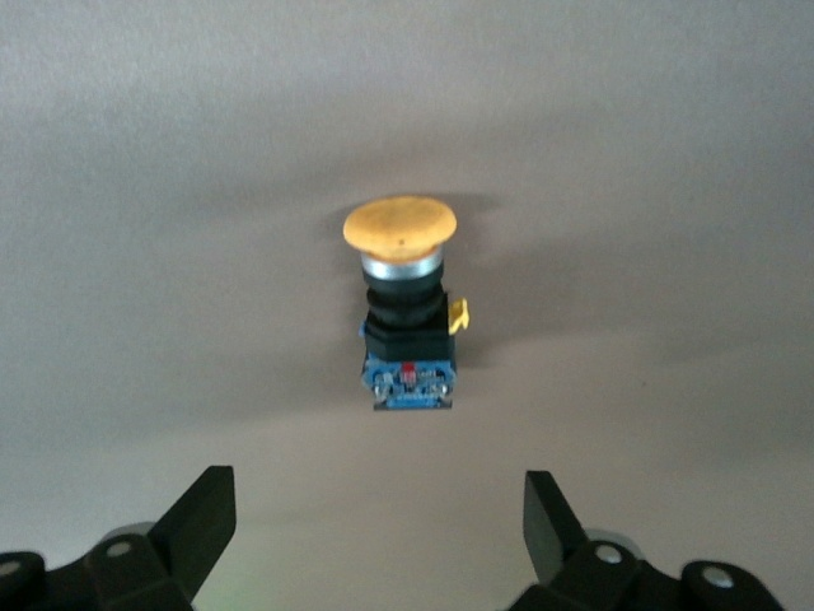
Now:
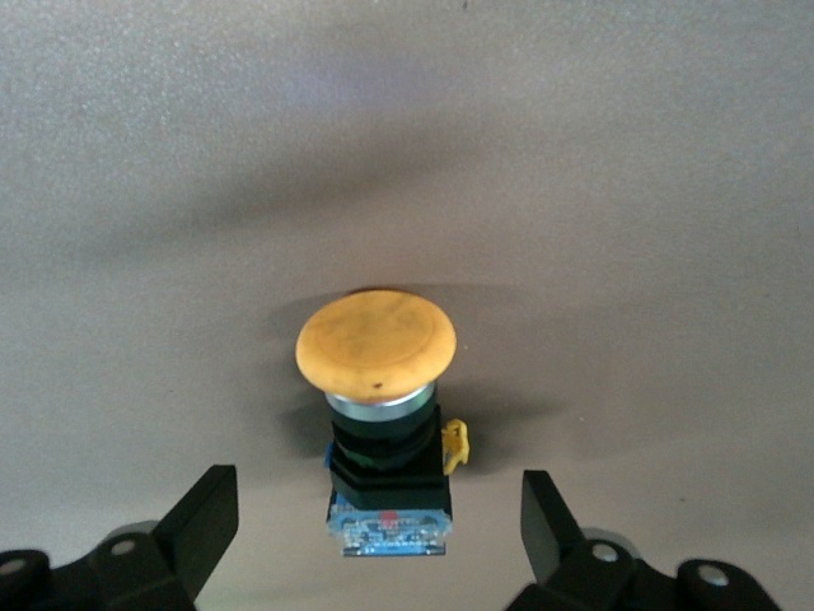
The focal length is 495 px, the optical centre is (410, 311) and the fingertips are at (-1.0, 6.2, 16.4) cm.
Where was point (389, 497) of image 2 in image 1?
[409, 349]
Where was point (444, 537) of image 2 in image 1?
[451, 393]
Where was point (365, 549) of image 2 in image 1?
[390, 403]
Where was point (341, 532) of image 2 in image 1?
[372, 385]
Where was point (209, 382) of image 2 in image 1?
[272, 278]
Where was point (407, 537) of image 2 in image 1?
[422, 390]
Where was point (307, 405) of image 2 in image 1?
[346, 294]
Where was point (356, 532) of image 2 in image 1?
[384, 385]
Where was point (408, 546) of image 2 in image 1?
[423, 399]
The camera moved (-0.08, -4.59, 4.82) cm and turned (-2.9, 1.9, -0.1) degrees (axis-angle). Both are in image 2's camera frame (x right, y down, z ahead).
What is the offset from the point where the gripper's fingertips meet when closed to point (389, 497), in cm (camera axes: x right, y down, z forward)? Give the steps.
Match in image 1: (409, 349)
Lens distortion: small
Corrected for the turn = (409, 349) rotated by (2.9, -1.9, 0.1) degrees = (393, 324)
Disparity in y = 324 − 497 = -173 px
Pixels from centre = 324 − 311 = 13 px
Depth = (focal length × move down − pixels from centre × move ahead) ÷ disparity = (495 × (-4.59) − 13 × 4.82) ÷ (-173) = (-2272.05 − 62.66) ÷ (-173) = -2334.71 ÷ (-173) = 13.5 cm
Right of the camera = (x − centre x) × depth ÷ focal length = (389 − 410) × 13.5 ÷ 495 = -0.6 cm
Down from the camera = (y − centre y) × depth ÷ focal length = (497 − 311) × 13.5 ÷ 495 = 5.1 cm
From the fingertips = (right, down, depth) − fingertips = (-0.6, 5.1, 13.5) − (-1.0, 6.2, 16.4) = (0.4, -1.1, -2.9) cm
Between the fingers? maybe
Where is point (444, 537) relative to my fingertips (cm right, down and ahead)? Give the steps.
Match in image 1: (451, 393)
Lens distortion: small
Corrected for the turn = (451, 393) rotated by (2.9, -1.9, 0.1) degrees = (434, 367)
Disparity in y = 367 − 537 = -170 px
Pixels from centre = 367 − 311 = 56 px
Depth = (focal length × move down − pixels from centre × move ahead) ÷ disparity = (495 × (-4.59) − 56 × 4.82) ÷ (-170) = (-2272.05 − 269.92) ÷ (-170) = -2541.97 ÷ (-170) = 15.0 cm
Right of the camera = (x − centre x) × depth ÷ focal length = (444 − 410) × 15.0 ÷ 495 = 1.0 cm
Down from the camera = (y − centre y) × depth ÷ focal length = (537 − 311) × 15.0 ÷ 495 = 6.8 cm
From the fingertips = (right, down, depth) − fingertips = (1.0, 6.8, 15.0) − (-1.0, 6.2, 16.4) = (2.0, 0.6, -1.4) cm
Between the fingers? maybe
